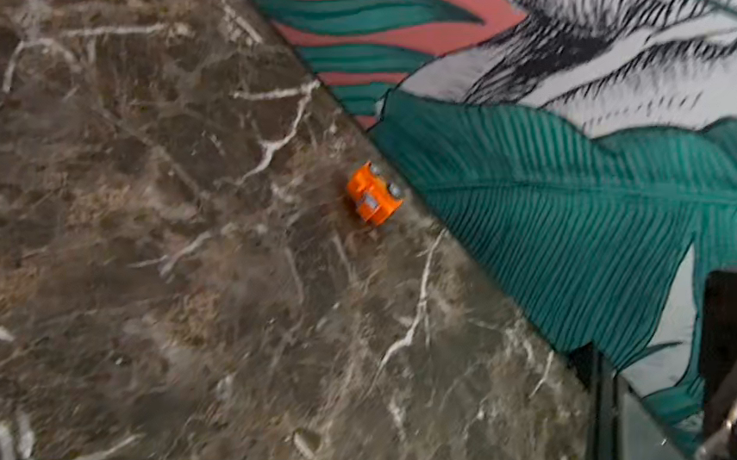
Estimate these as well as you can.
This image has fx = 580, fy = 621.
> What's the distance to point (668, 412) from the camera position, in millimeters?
approx. 659 millimeters
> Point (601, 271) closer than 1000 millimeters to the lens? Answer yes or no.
yes
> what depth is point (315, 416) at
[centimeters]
approx. 35.0 centimeters
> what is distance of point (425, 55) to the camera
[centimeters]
approx. 60.7 centimeters
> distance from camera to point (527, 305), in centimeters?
approx. 67.6 centimeters
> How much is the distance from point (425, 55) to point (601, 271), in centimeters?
approx. 28.8 centimeters
